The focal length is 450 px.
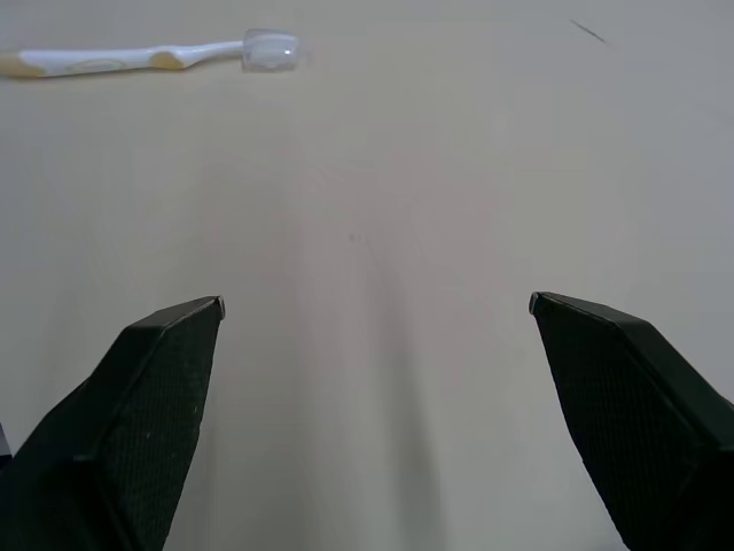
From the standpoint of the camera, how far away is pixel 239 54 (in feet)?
0.883

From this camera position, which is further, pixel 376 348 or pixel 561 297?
pixel 376 348

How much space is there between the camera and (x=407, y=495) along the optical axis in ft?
0.496

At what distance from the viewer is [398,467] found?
0.156 m

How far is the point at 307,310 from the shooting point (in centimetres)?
18.5

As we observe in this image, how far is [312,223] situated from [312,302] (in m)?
0.041

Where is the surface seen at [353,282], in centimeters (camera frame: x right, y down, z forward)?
(-0.3, 0.3, 19.3)

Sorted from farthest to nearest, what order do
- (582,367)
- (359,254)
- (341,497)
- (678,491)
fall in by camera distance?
(359,254) > (341,497) > (582,367) > (678,491)

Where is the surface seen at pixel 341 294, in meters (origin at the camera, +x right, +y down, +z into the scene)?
(-0.008, 0.008, 0.190)

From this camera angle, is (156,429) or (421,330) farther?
(421,330)

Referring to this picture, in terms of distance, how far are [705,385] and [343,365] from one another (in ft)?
0.416

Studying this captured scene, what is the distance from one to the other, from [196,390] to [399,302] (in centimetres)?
11.4

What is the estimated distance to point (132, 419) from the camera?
0.061 metres

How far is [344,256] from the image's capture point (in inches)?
7.86

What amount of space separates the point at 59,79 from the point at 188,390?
25.9 cm

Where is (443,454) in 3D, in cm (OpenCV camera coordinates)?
(2.9, 6.2, 15.7)

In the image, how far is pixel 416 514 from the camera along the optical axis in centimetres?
14.8

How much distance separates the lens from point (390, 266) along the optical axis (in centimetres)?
19.8

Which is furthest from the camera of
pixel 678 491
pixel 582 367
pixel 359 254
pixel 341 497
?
pixel 359 254

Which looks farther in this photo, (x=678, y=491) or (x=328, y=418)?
(x=328, y=418)

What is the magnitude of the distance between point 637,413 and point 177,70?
0.280m

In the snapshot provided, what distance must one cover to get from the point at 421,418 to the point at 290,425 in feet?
0.154

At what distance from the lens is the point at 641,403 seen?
6.5 cm
